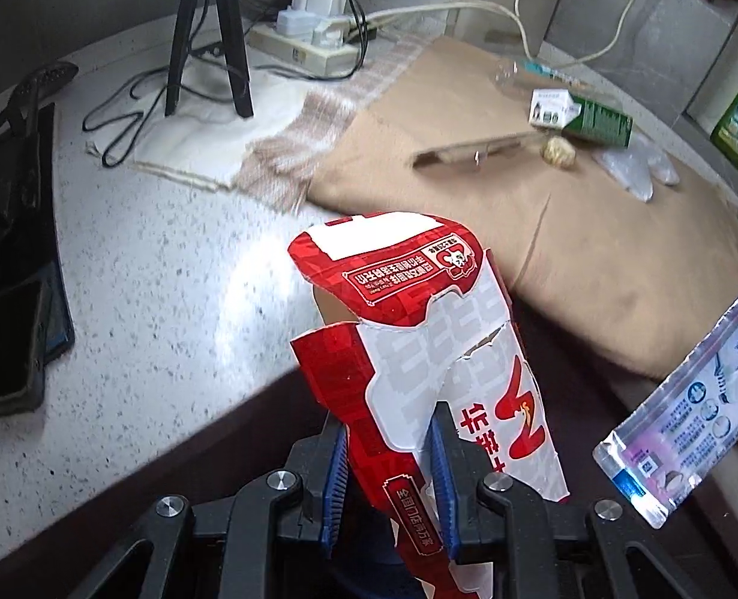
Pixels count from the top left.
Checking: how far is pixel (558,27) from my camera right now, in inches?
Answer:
21.2 in
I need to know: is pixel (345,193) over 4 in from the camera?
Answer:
yep
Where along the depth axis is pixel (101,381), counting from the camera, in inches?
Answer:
6.0 in
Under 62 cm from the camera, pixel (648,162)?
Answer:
yep
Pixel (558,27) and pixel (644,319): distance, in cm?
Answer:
70.1 cm
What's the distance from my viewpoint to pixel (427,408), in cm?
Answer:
10.7 cm
